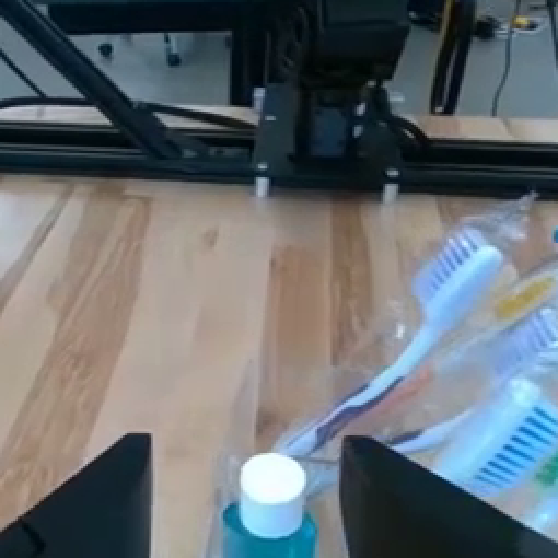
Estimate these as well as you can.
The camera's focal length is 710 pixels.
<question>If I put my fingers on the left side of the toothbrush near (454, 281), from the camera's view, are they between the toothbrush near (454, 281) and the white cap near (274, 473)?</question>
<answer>Yes</answer>
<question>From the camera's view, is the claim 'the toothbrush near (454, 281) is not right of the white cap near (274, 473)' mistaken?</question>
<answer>Yes</answer>
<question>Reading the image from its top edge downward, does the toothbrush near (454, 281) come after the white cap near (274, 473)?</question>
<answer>No</answer>
